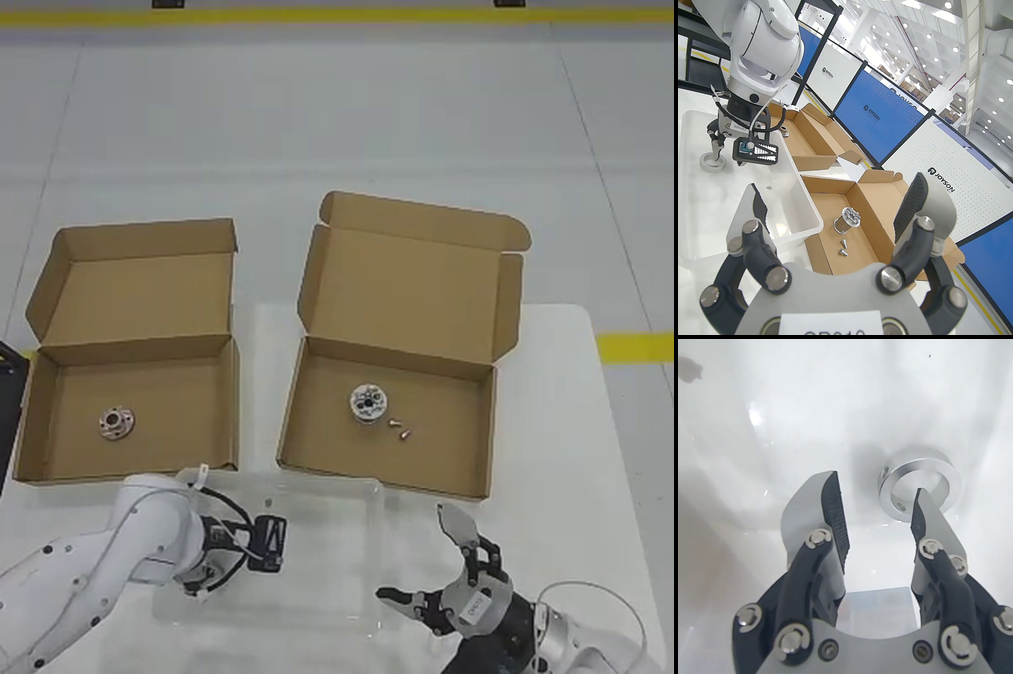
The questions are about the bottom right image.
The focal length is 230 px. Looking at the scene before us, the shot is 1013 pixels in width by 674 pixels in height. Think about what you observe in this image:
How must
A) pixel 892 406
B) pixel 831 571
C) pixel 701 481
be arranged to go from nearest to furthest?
pixel 831 571 < pixel 892 406 < pixel 701 481

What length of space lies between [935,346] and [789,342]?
6.8cm

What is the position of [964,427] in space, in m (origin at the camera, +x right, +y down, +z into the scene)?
(0.069, -0.046, 0.123)

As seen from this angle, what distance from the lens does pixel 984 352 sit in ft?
0.319

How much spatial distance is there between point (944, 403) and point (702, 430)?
0.136 m

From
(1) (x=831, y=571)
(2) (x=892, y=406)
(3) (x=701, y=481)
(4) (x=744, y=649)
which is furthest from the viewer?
(3) (x=701, y=481)

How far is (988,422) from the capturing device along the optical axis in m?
0.120

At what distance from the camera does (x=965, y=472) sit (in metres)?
0.143

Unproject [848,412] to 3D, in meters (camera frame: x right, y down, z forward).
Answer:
(0.001, -0.051, 0.121)

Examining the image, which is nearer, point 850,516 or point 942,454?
point 942,454

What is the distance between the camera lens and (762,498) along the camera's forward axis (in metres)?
0.161

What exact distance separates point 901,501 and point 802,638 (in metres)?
0.111

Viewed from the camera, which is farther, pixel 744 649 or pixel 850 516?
pixel 850 516

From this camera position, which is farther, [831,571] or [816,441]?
[816,441]

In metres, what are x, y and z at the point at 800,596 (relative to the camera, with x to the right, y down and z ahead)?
(-0.015, 0.029, 0.076)

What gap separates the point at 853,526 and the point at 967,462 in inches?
3.68

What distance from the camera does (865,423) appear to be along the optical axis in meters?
0.124

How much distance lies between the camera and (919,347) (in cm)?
9.8

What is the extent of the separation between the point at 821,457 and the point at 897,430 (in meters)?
0.048

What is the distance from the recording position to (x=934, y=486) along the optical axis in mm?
149

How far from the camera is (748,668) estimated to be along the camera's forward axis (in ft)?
0.218

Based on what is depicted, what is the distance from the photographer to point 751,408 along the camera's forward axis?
0.119m

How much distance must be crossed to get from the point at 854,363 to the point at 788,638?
11.4 centimetres
